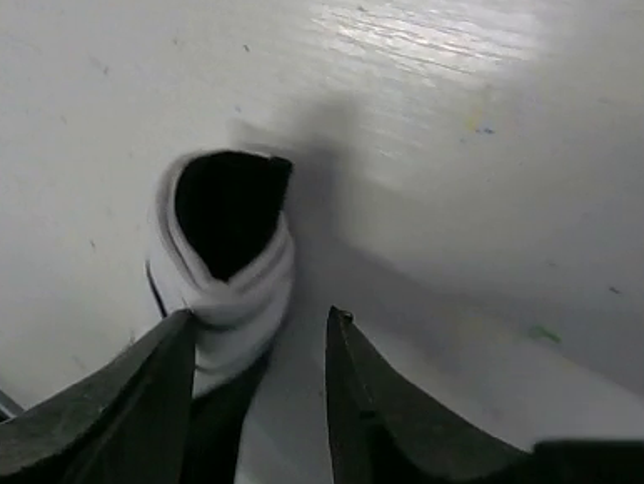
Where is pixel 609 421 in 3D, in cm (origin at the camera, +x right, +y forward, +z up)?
(6.4, 14.9, -4.0)

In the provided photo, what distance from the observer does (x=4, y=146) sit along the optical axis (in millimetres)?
256

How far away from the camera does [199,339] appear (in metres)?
0.15

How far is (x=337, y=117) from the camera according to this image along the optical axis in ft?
0.51

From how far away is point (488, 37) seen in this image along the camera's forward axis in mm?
127

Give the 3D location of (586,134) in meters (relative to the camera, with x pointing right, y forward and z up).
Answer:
(0.049, 0.125, 0.020)

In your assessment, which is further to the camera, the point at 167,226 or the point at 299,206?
the point at 299,206

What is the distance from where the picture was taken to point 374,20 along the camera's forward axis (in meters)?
0.14

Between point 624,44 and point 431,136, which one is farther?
point 431,136

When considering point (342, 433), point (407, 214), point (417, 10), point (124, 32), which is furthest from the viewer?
point (124, 32)

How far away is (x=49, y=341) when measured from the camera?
1.036 ft

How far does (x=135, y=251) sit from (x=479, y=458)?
7.22 inches

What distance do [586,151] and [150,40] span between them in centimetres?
11.8

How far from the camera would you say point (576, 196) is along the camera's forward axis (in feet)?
0.43

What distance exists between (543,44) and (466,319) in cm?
6.7

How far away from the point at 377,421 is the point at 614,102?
0.243ft

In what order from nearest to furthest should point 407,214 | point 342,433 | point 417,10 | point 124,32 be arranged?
point 342,433, point 417,10, point 407,214, point 124,32

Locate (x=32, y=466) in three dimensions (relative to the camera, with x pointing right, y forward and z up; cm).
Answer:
(-2.8, 6.2, -2.2)

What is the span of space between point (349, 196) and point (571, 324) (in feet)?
0.19

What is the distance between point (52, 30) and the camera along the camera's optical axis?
204mm

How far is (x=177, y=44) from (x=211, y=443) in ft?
0.37

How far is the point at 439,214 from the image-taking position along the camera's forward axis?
151 millimetres
